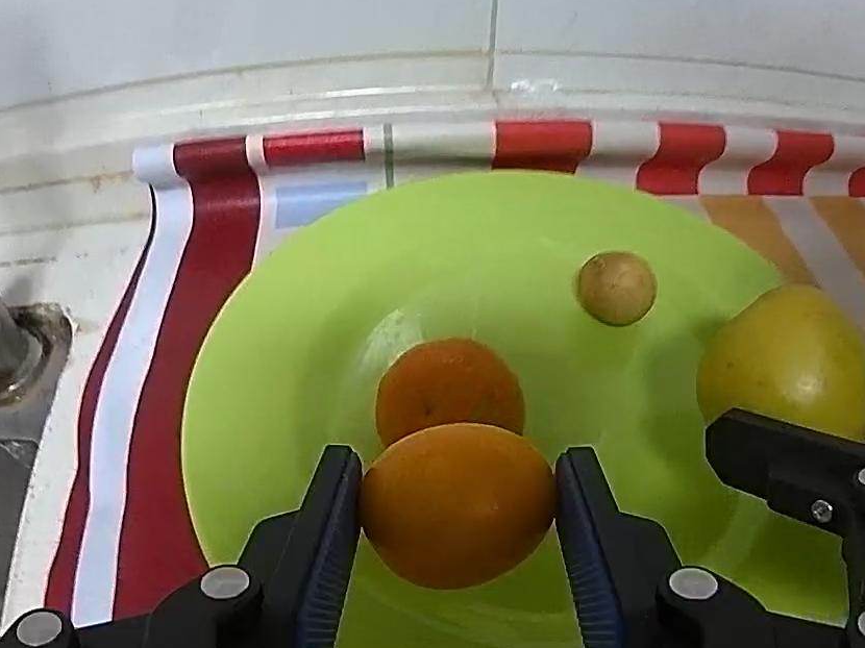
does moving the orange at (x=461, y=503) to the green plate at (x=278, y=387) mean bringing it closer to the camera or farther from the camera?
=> farther
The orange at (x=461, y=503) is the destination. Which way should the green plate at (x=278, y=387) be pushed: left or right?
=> right
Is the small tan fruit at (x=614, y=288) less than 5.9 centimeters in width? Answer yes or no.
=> Yes.
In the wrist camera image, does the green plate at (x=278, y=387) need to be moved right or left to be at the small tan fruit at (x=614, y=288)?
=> right
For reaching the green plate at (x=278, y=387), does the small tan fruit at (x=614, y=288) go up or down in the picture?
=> down
